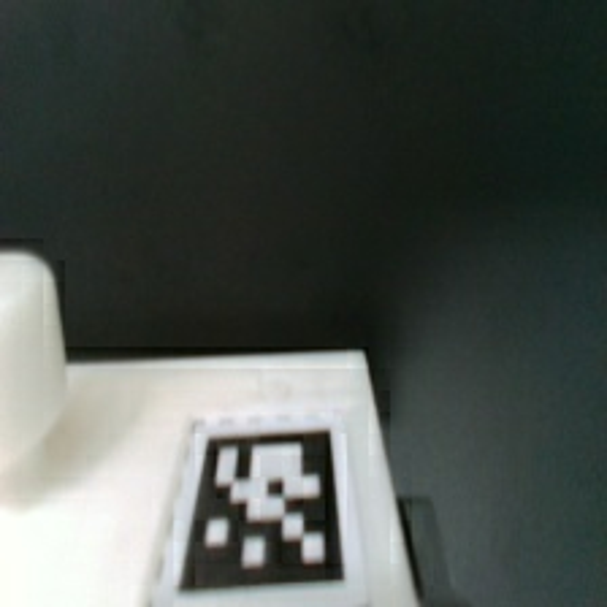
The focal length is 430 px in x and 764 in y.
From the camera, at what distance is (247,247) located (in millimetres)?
88

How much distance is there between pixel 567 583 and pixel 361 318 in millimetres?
67

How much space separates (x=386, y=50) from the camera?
0.269 feet

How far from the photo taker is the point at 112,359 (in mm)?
92

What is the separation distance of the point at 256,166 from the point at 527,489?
2.96 inches

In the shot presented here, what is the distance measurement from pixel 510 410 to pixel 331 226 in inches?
1.88

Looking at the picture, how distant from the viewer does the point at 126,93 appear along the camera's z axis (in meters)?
0.081

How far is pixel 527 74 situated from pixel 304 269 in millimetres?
49

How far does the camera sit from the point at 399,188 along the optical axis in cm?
8.7

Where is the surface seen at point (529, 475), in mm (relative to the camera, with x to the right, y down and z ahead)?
(52, 23, 100)

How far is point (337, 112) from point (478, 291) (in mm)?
37

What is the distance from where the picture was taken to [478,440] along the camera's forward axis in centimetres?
9.8

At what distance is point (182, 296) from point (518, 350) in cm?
7.3

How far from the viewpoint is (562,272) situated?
92mm

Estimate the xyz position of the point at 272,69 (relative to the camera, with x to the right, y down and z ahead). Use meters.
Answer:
(-0.007, -0.025, 0.082)

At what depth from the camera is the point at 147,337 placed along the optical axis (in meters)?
0.090

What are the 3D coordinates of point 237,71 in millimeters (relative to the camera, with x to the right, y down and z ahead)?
(-13, -24, 81)

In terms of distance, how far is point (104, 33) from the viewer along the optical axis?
79mm
